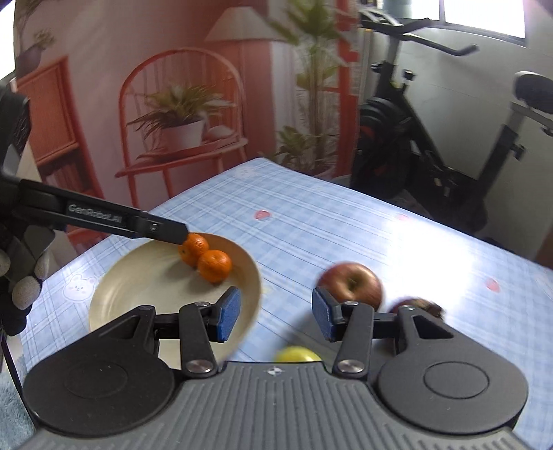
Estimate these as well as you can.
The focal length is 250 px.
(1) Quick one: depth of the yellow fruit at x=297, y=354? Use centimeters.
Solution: 16.9 cm.
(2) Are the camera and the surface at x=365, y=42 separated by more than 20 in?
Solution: Yes
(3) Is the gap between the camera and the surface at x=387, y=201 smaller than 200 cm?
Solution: Yes
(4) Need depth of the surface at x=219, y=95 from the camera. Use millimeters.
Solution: The surface at x=219, y=95 sits about 747 mm away.
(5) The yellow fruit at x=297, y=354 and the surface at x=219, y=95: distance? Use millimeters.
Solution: Looks like 800 mm.
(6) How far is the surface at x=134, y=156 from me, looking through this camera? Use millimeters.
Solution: I'd say 723 mm.
